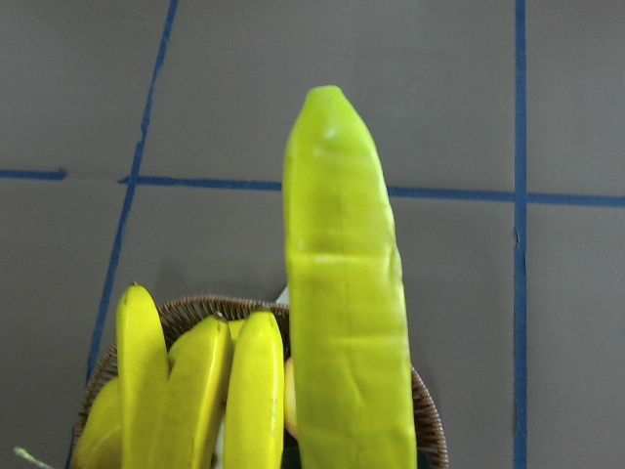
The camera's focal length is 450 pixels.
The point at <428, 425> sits 35 centimetres from the camera.
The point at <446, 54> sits 48 centimetres from the camera.
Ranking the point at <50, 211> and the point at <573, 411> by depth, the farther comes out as the point at <50, 211>.
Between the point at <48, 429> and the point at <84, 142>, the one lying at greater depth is the point at <84, 142>.
